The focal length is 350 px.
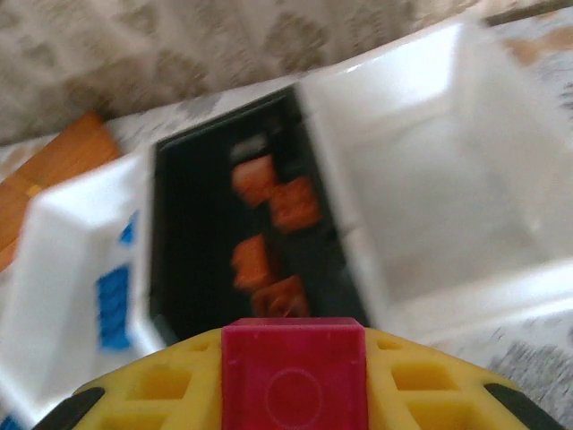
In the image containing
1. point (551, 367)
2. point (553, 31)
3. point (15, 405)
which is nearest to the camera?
point (551, 367)

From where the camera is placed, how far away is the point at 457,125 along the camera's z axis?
272mm

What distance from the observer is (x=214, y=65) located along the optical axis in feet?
1.278

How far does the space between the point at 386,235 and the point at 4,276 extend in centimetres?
40.8

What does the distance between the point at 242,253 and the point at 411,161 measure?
0.148m

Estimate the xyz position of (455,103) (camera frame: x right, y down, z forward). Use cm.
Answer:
(12.9, -8.6, 26.8)

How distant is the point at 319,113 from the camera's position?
0.741ft

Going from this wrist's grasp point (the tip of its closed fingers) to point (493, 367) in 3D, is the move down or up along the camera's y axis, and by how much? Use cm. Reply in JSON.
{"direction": "down", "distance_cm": 5.2}

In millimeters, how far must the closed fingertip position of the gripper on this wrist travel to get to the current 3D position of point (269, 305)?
144

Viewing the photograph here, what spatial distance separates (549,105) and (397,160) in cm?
11.1

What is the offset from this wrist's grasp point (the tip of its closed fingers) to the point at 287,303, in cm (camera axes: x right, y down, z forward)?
(-0.2, 2.2, 13.7)

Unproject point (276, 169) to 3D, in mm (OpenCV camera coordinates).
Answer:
(-11, -37, 286)

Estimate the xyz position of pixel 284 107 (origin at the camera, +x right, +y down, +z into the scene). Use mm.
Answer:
(-3, -76, 248)

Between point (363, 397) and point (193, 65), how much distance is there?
40.4cm

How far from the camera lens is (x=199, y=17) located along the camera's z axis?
13.37 inches

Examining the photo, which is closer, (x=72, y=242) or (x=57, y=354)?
(x=57, y=354)

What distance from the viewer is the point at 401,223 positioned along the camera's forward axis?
25.2 centimetres

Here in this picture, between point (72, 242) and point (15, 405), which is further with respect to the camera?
point (72, 242)

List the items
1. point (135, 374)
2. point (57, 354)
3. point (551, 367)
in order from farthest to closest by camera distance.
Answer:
point (57, 354) > point (551, 367) > point (135, 374)

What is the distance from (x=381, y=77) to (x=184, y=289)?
198mm

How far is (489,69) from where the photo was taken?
208 mm

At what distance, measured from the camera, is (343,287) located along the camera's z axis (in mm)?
178

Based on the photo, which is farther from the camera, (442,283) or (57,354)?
(57,354)

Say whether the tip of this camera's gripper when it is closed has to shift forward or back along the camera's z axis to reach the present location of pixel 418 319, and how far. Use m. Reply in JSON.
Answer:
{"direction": "forward", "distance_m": 0.091}

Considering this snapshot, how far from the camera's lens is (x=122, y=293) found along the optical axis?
283 mm

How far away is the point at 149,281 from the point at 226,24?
0.877ft

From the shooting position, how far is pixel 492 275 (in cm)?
21.7
